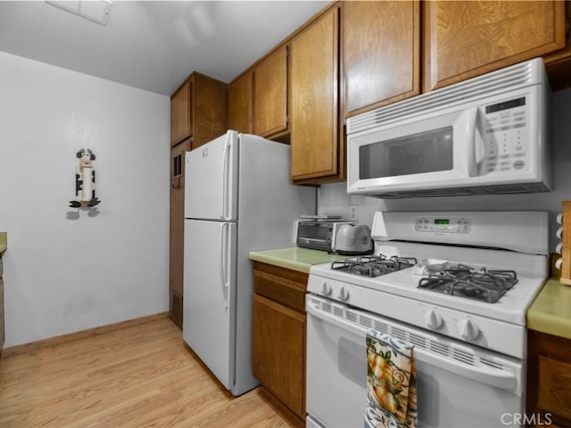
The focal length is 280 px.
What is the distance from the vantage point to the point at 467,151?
101 cm

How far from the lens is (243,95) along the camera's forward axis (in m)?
2.44

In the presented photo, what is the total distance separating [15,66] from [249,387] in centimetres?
307

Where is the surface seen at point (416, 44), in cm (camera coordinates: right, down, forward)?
(59, -76, 123)

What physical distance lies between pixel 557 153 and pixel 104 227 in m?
3.28

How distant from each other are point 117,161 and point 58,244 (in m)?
0.90

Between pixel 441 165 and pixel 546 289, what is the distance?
1.83ft

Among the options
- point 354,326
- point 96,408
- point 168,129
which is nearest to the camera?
point 354,326

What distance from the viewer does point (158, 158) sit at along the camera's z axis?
2967 mm

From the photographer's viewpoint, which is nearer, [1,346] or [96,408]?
[96,408]

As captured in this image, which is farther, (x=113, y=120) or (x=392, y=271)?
(x=113, y=120)

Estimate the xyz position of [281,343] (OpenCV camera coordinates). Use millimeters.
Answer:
(-18, 697, 1484)

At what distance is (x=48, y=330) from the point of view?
2.41m

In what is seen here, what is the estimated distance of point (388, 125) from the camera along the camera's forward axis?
128 cm

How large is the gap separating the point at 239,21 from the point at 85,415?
101 inches

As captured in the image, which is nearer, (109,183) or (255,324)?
(255,324)

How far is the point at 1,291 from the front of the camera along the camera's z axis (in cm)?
214

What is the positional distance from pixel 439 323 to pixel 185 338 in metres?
2.08

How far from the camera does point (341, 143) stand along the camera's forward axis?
159 centimetres

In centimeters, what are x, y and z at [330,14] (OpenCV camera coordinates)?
(27, -119, 164)

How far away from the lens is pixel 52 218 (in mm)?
2432

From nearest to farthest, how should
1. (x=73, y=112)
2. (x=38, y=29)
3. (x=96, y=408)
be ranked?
(x=96, y=408) < (x=38, y=29) < (x=73, y=112)

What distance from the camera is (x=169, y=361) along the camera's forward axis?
2.14 m
